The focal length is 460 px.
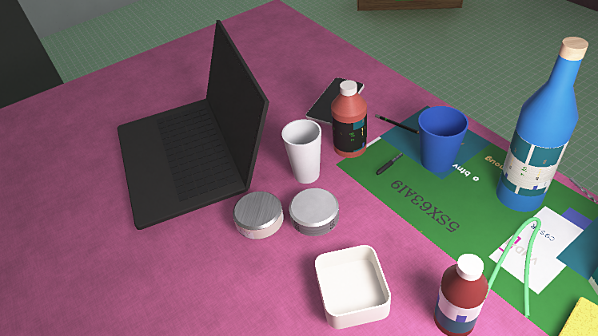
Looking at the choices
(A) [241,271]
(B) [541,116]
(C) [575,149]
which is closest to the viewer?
(B) [541,116]

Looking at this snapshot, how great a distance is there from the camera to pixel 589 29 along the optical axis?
7.268 ft

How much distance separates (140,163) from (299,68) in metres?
0.448

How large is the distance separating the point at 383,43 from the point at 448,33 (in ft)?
1.104

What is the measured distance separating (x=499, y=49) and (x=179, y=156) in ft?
5.910

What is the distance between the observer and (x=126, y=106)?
109.5 centimetres

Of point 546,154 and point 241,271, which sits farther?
point 241,271

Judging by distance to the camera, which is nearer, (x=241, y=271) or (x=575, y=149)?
(x=241, y=271)

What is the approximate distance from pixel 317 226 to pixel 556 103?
1.294ft

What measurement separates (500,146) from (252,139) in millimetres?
479

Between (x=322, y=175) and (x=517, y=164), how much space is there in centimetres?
33.9

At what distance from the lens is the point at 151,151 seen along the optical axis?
0.957m

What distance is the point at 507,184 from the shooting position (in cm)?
76.0

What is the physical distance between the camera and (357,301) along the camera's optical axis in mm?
690

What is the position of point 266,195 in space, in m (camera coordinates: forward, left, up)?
(0.810, 0.057, -0.049)

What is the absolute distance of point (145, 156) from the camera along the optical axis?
948mm

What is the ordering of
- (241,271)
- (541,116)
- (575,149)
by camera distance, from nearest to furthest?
(541,116)
(241,271)
(575,149)

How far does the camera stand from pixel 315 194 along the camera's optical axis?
801 mm

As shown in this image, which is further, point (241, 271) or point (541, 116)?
point (241, 271)

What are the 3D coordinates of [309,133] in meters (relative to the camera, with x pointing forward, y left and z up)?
(0.844, -0.019, 0.063)

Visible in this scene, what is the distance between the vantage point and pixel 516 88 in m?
1.958

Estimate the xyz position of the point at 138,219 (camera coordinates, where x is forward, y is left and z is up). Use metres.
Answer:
(0.831, 0.288, -0.093)

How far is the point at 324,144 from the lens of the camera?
0.939 metres
